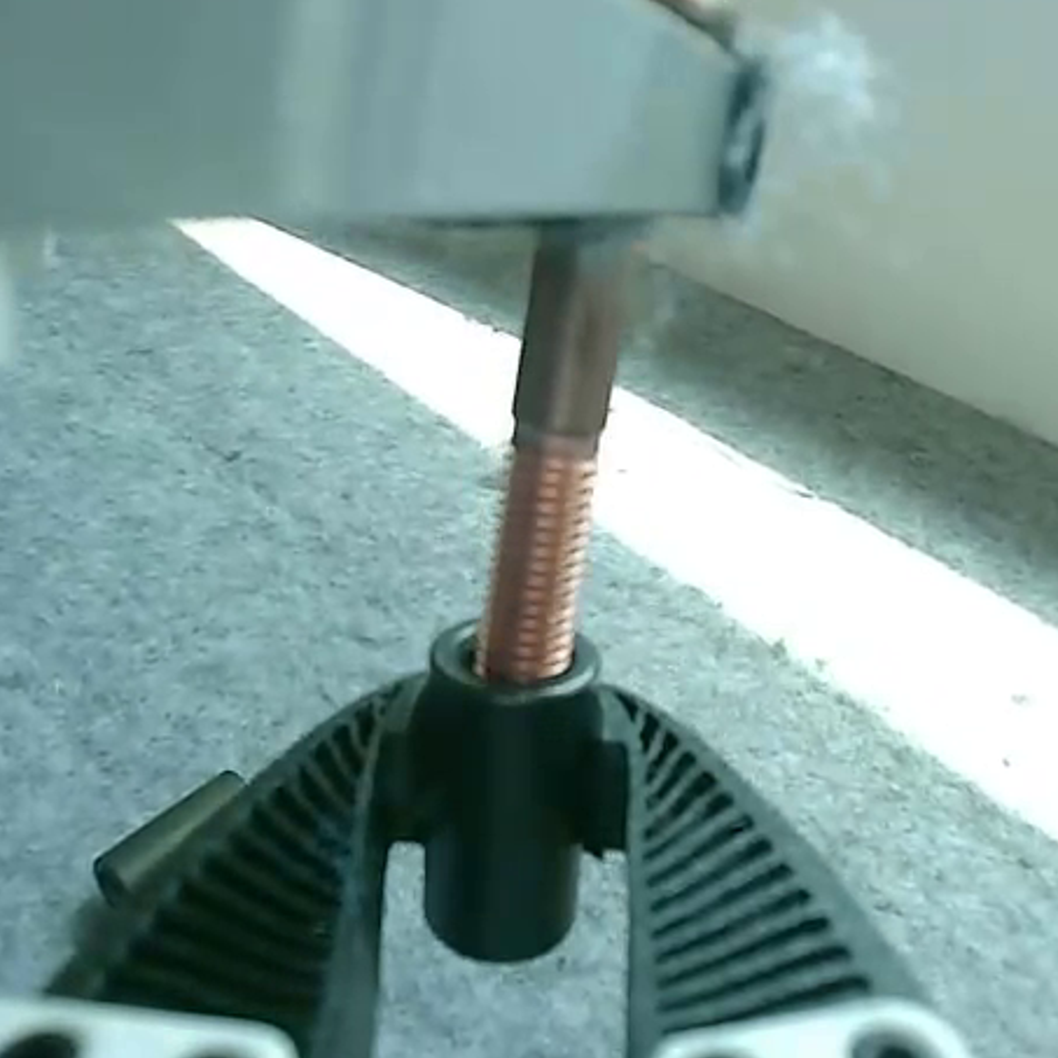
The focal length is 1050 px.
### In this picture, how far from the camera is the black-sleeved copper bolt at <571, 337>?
Somewhere near 0.097 m.

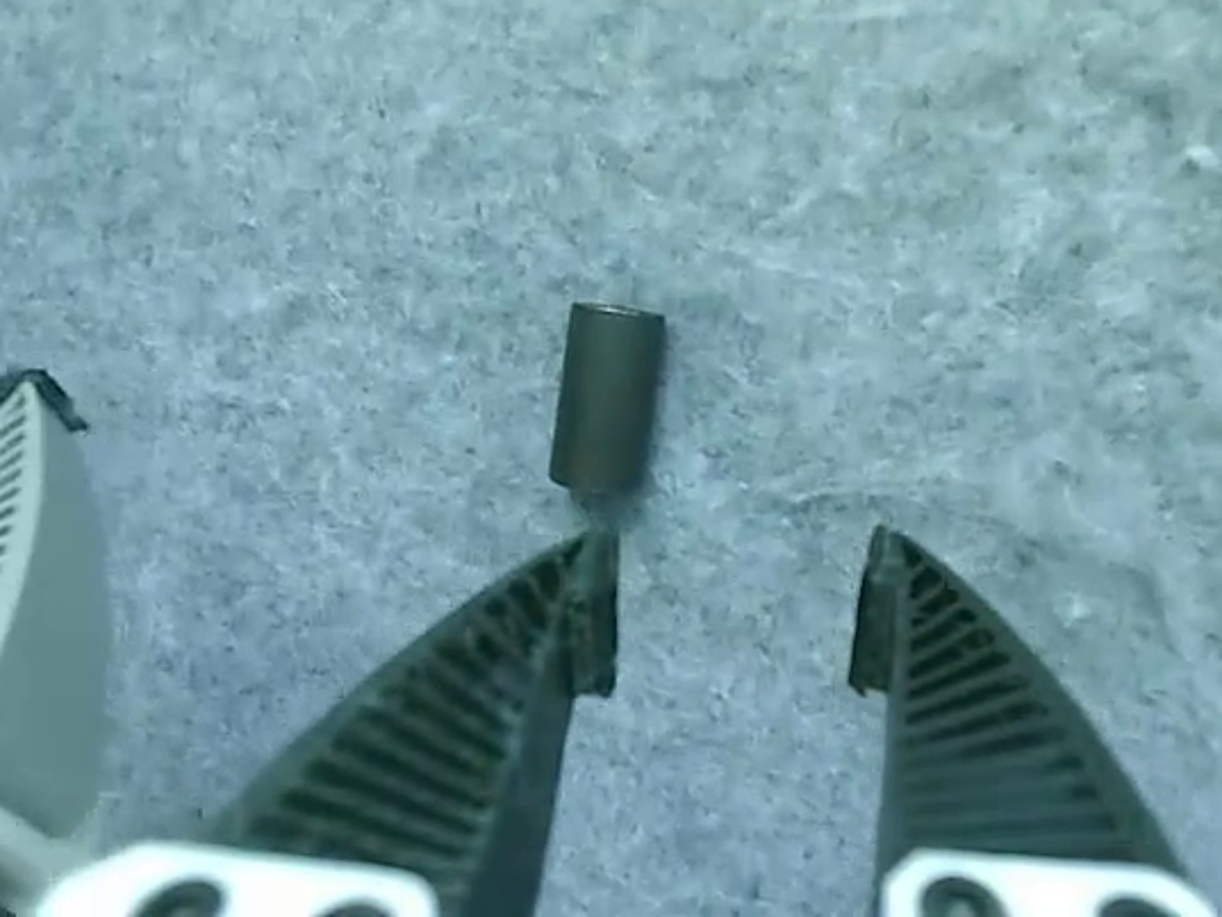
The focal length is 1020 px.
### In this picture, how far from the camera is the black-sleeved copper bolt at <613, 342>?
Somewhere near 0.185 m.

